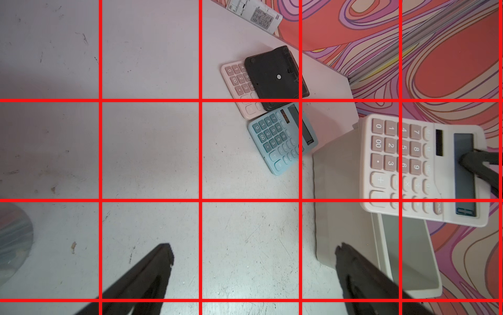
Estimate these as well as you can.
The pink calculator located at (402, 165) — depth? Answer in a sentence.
The z-distance from the camera to the pink calculator located at (402, 165) is 22.7 cm.
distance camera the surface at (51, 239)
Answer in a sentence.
The photo places the surface at (51, 239) at a depth of 18.2 cm.
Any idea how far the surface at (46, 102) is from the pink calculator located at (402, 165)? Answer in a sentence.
In the real scene, the surface at (46, 102) and the pink calculator located at (402, 165) are separated by 44.5 cm, point to point.
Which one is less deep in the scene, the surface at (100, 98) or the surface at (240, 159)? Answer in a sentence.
Looking at the surface at (100, 98) and the surface at (240, 159), the camera sits closer to the surface at (100, 98).
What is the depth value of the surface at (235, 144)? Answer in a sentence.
The depth of the surface at (235, 144) is 33.9 cm.
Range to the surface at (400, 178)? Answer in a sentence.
As far as I can tell, the surface at (400, 178) is 22.6 cm from the camera.
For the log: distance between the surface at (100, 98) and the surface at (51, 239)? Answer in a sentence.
A straight line from the surface at (100, 98) to the surface at (51, 239) would be 16.3 cm long.
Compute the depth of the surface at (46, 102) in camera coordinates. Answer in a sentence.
The z-distance from the camera to the surface at (46, 102) is 20.8 cm.
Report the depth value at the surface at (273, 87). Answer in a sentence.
From the lens, the surface at (273, 87) is about 38.2 cm away.
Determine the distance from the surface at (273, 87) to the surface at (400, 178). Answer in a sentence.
The estimated distance from the surface at (400, 178) to the surface at (273, 87) is 27.0 cm.
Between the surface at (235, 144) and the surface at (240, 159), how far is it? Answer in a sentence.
A string stretched from the surface at (240, 159) to the surface at (235, 144) would measure 2.8 cm.
